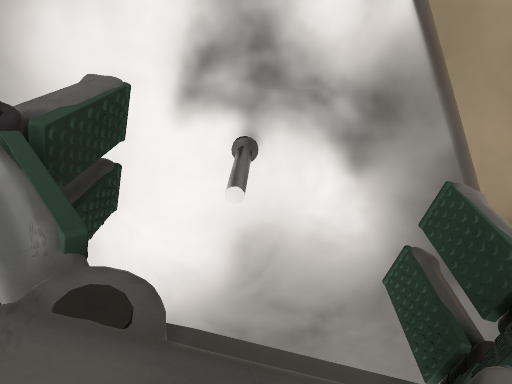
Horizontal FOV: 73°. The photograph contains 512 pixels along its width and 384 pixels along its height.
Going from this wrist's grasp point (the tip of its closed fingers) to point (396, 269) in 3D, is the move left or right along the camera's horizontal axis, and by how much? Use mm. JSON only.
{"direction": "right", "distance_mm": 50}

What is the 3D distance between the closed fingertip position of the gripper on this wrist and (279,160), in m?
0.057

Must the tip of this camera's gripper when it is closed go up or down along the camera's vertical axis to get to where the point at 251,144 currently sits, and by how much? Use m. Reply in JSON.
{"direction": "up", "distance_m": 0.025}

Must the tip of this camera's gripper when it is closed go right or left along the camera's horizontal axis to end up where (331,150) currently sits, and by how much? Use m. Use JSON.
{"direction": "right", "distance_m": 0.033}

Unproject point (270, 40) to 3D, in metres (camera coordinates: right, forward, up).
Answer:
(0.007, 0.154, 0.068)

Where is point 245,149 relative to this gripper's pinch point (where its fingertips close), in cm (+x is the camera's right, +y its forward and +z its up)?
(-1.2, 4.0, 2.2)

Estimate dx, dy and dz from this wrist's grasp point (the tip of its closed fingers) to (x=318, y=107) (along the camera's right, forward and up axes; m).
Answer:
(0.024, 0.039, 0.042)

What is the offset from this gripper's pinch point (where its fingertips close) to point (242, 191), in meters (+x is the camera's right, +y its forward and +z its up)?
(-0.012, 0.006, 0.001)

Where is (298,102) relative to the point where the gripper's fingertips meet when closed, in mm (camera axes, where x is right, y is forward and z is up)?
(14, 38, 45)

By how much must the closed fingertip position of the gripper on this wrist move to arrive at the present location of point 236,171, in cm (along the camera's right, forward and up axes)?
(-1.5, 1.8, 1.0)

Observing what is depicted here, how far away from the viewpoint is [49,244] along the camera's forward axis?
0.048 m

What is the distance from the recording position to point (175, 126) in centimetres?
17.6

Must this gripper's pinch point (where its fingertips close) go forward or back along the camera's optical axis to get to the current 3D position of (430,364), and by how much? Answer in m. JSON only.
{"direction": "back", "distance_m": 0.024}

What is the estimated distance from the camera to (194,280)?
22.7cm

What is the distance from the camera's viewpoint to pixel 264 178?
0.617ft

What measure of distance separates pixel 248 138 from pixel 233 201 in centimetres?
4.8

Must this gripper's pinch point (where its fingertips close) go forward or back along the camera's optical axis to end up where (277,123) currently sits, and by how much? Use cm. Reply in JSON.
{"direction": "forward", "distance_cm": 4.4}

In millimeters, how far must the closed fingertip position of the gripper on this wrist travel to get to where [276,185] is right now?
61
